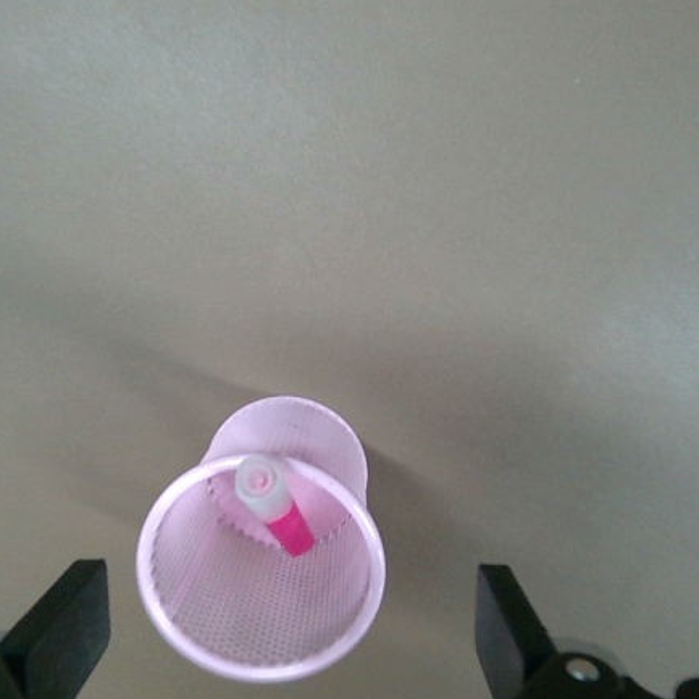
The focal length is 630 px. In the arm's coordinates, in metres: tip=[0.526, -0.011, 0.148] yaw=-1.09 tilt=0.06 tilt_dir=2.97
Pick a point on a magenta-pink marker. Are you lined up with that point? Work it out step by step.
Magenta-pink marker: at (273, 509)
Where the gripper would land: (322, 447)
Gap right in the image ≈ -0.012 m
Gap up in the image ≈ 0.005 m (measured parallel to the ground, though from here the point appears below the landing spot)
Image right, in the arm's axes = (cos(yaw), sin(yaw)) = (cos(-1.09), sin(-1.09)) = (0.462, -0.887)
Image up, in the arm's axes = (-sin(yaw), cos(yaw)) = (0.887, 0.462)
Move = gap right × image right + gap up × image up = -0.012 × (0.462, -0.887) + 0.005 × (0.887, 0.462) = (-0.001, 0.013) m
New position = tip + move = (0.526, -0.011) + (-0.001, 0.013) = (0.525, 0.002) m
Distance to move = √((-0.001)² + 0.013²) = 0.013 m
Lined up (within 0.02 m)? 0.013 < 0.02, so yes
